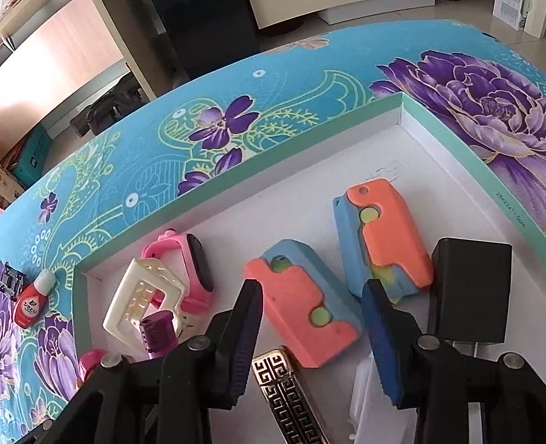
### Out of the spot at pixel column 83, row 128 and the spot at pixel column 228, row 247, which one is the farther away?
The spot at pixel column 83, row 128

### Give an estimate of the distance between the spot at pixel column 347, row 142 and the spot at pixel column 200, row 32.
Around 106 centimetres

### From the camera, how far is the spot at pixel column 438, row 316?
Around 12 centimetres

### What is the distance between the camera and the spot at pixel column 200, row 32?
Around 95 centimetres

### The spot at pixel column 536, row 152: more than 10 centimetres from the lens or not? Yes or no?
Yes

### Is the distance from the camera to the spot at pixel column 332, row 354 smaller than the distance from the camera to the spot at pixel column 347, row 142? Yes or no?
Yes

